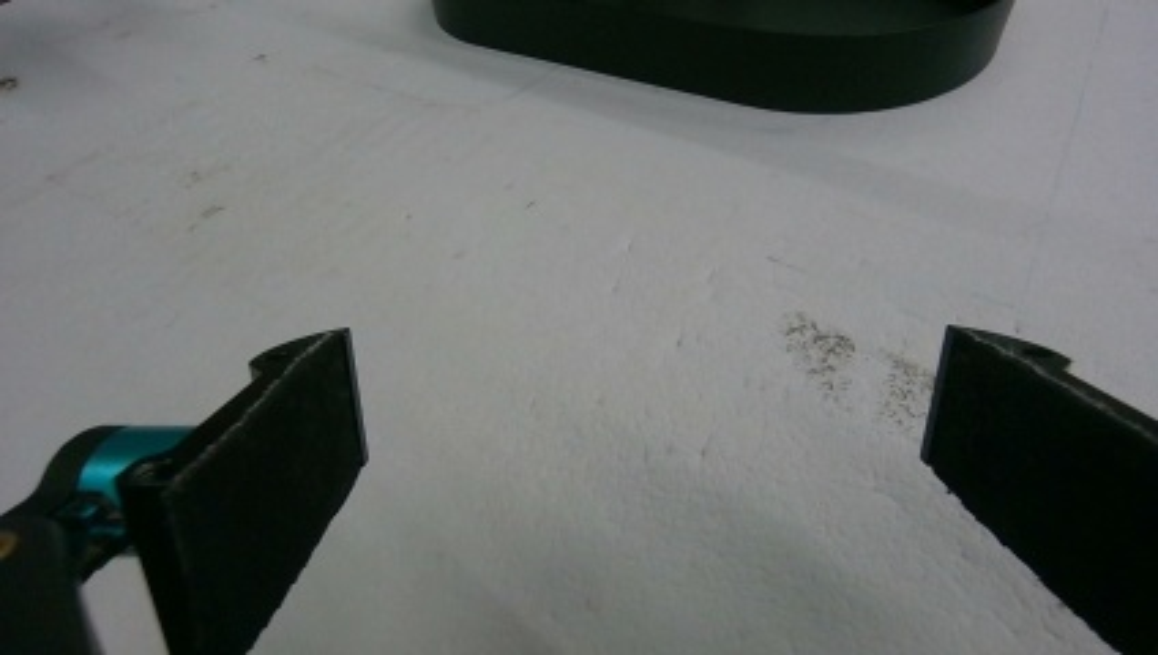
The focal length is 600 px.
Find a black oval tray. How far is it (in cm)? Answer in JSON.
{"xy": [798, 55], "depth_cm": 21.4}
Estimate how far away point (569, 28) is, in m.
0.262
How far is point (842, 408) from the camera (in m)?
0.142
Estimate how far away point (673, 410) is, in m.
0.147
